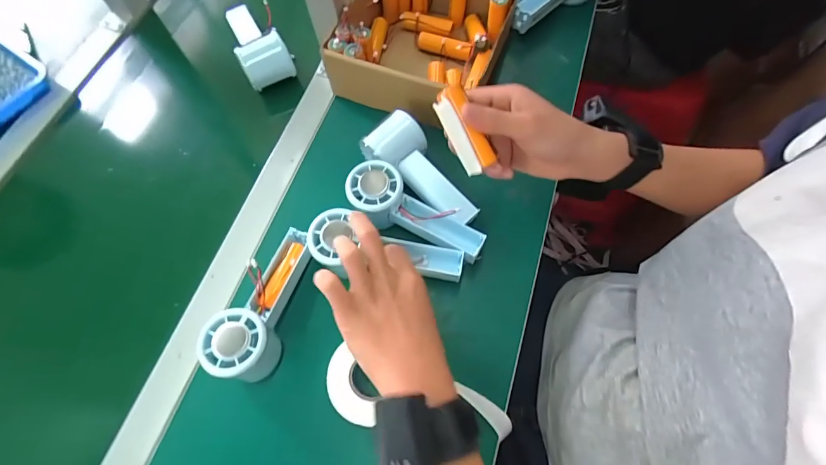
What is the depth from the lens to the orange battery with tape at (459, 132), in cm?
32.7
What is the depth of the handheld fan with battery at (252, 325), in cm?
38.9
